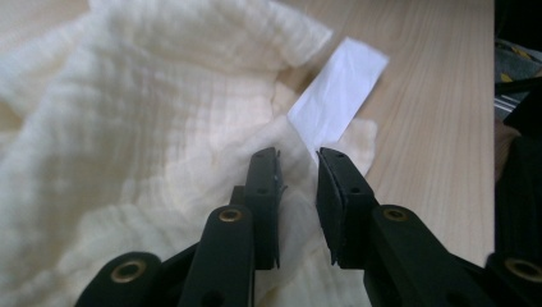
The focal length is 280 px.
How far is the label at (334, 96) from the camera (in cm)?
16.6
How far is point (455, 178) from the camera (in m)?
0.147
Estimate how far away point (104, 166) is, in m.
0.099
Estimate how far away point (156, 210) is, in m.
0.098
